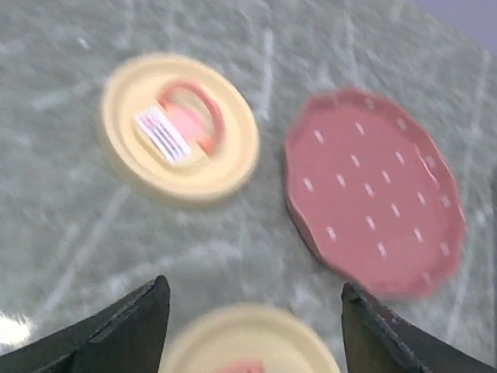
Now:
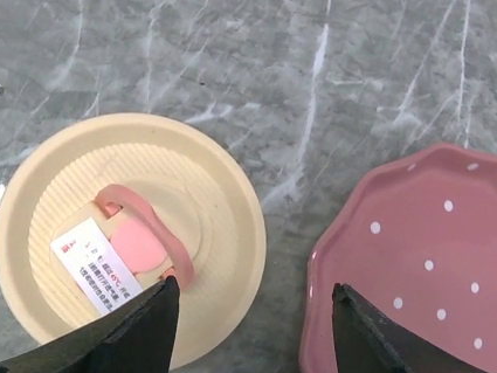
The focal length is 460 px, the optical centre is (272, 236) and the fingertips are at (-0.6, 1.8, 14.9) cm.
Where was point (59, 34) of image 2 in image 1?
[119, 20]
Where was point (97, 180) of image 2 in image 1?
[156, 90]
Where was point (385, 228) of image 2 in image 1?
[324, 137]
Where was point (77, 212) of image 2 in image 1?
[147, 104]
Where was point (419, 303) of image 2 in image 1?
[355, 184]
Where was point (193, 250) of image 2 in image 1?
[215, 133]
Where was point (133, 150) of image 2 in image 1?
[175, 77]
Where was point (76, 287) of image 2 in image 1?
[152, 142]
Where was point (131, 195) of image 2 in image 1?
[178, 98]
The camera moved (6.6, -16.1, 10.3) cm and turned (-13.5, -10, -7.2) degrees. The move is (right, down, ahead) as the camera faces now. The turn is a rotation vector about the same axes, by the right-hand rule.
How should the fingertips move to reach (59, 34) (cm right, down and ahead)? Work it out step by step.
In image 1: (119, 20)
Lens distortion: small
Without the rotation = (119, 20) rotated by (13.5, 10, 7.2) degrees = (226, -135)
Disparity in y = -135 - 34 = -169 px
Pixels from centre = -135 - 236 = -371 px
Depth = (focal length * move down - pixels from centre * move ahead) / disparity = (460 * (-16.1) - (-371) * 10.3) / (-169) = (-7406 - (-3821.3)) / (-169) = -3584.7 / (-169) = 21.2 cm
Right of the camera: about -10.0 cm
Down from the camera: about -9.5 cm
From the fingertips = (right, down, depth) - fingertips = (-10.0, -9.5, 21.2) - (-0.6, 1.8, 14.9) = (-9.4, -11.3, 6.3) cm
Would closing now pinch that exact spot? no
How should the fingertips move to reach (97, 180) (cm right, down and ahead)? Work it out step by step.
In image 1: (156, 90)
Lens distortion: small
Without the rotation = (156, 90) rotated by (13.5, 10, 7.2) degrees = (258, -46)
Disparity in y = -46 - 180 = -226 px
Pixels from centre = -46 - 236 = -282 px
Depth = (focal length * move down - pixels from centre * move ahead) / disparity = (460 * (-16.1) - (-282) * 10.3) / (-226) = (-7406 - (-2904.6)) / (-226) = -4501.4 / (-226) = 19.9 cm
Right of the camera = (x - centre x) * depth / focal length = (97 - 272) * 19.9 / 460 = -7.6 cm
Down from the camera = (y - centre y) * depth / focal length = (180 - 236) * 19.9 / 460 = -2.4 cm
From the fingertips = (right, down, depth) - fingertips = (-7.6, -2.4, 19.9) - (-0.6, 1.8, 14.9) = (-7.0, -4.2, 5.0) cm
Would closing now pinch that exact spot? no
